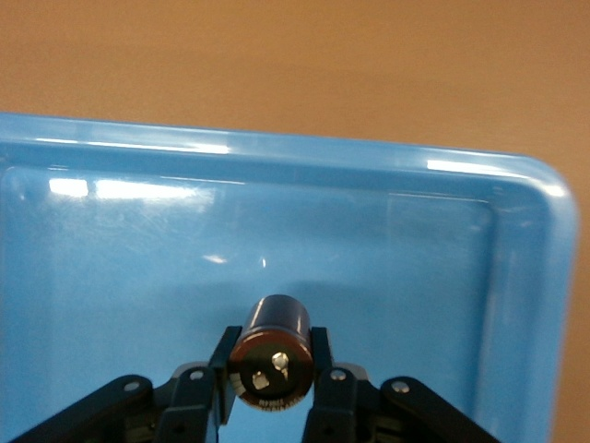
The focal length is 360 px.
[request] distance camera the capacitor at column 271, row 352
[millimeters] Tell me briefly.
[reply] 128 mm or so.
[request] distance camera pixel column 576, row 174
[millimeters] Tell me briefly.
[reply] 213 mm or so.
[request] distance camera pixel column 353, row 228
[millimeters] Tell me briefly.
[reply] 207 mm or so.
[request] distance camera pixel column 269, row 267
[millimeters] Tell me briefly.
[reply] 206 mm or so.
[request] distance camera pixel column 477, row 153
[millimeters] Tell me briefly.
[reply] 175 mm or so.
